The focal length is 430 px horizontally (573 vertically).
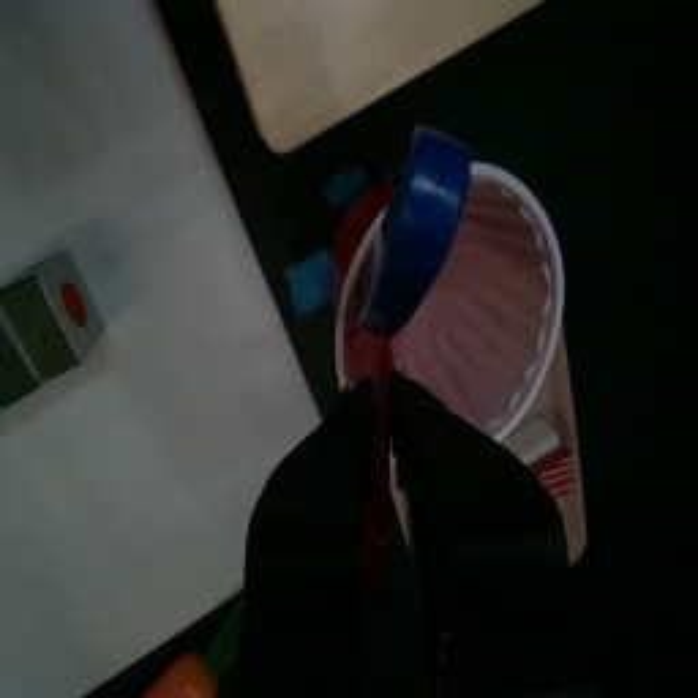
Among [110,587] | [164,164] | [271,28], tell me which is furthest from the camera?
[110,587]

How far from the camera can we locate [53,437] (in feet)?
0.873

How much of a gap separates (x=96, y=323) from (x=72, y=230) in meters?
0.041

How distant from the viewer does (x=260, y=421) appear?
0.299m

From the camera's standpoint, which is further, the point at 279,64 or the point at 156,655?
the point at 156,655

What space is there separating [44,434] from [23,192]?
111 millimetres

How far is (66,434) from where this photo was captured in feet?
0.878

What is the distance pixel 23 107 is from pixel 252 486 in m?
0.215

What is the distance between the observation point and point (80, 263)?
0.800 feet

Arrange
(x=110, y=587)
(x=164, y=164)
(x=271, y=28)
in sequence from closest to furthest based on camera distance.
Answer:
(x=271, y=28), (x=164, y=164), (x=110, y=587)

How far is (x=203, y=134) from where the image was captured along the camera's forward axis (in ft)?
0.801

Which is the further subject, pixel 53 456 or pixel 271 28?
pixel 53 456

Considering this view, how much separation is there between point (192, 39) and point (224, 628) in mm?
308

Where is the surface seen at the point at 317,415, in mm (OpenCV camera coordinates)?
(-24, 37, 311)

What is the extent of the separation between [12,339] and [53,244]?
2.00 inches

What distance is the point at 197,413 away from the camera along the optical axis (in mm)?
286

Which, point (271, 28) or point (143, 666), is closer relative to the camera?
point (271, 28)

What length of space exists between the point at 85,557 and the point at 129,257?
163 millimetres

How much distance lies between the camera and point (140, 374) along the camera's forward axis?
0.884ft

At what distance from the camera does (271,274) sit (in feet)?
0.921

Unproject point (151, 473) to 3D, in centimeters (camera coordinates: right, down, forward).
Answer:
(-13.5, 6.4, 28.8)

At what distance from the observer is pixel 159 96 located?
23.3 centimetres

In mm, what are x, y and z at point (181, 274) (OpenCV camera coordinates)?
(-103, -33, 260)
